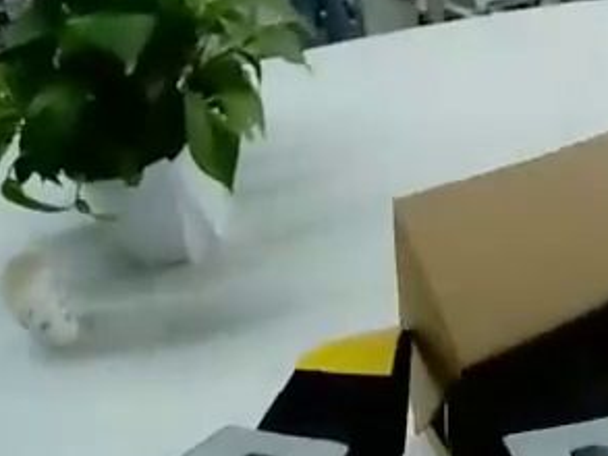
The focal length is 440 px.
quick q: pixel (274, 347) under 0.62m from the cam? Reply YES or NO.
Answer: YES
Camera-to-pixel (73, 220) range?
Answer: 0.579m
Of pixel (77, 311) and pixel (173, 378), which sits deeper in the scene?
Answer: pixel (77, 311)
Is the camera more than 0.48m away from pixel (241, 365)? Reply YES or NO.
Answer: NO
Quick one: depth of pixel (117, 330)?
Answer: 0.409m
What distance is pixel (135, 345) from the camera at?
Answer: 0.392m
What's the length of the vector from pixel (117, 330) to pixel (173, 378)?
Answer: 0.093m
